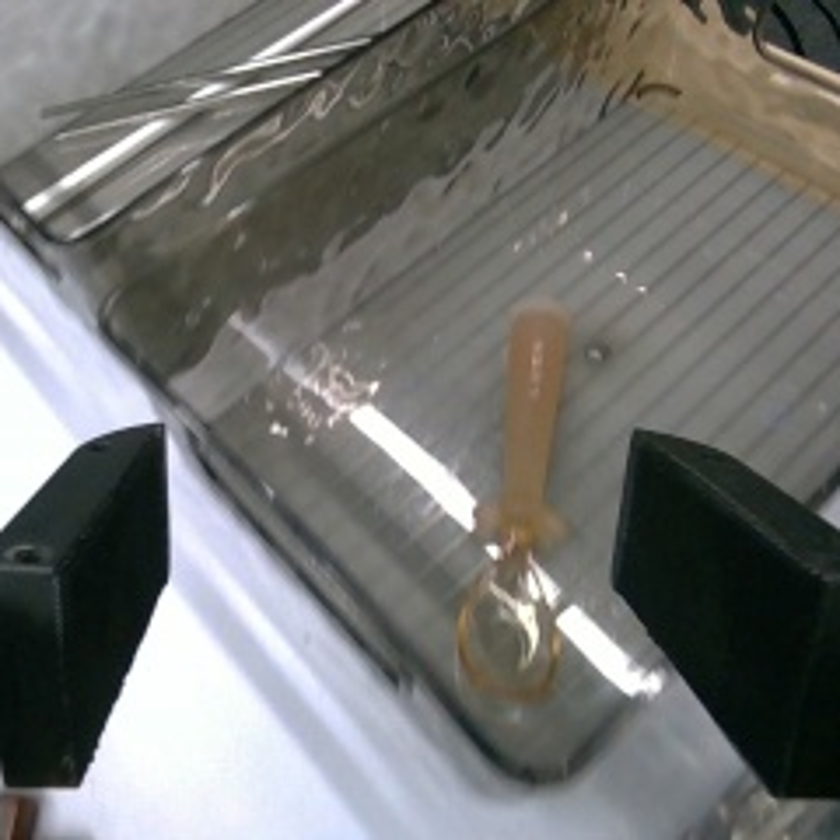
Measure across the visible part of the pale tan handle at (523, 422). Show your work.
Physical size ≈ 7.8 cm
Edge pixels: (519, 540), (527, 306)
Size in the image = √((527 − 519)² + (540 − 306)²) = 234 px
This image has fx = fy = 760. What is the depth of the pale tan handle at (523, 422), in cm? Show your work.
Depth = focal length × physical size ÷ size in the image = 760 × 7.8 ÷ 234 = 25.3 cm
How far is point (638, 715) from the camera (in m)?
0.203
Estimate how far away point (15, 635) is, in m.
0.068
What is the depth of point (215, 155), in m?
0.223
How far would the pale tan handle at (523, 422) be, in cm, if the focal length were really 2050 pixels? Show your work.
Depth = focal length × physical size ÷ size in the image = 2050 × 7.8 ÷ 234 = 68.3 cm
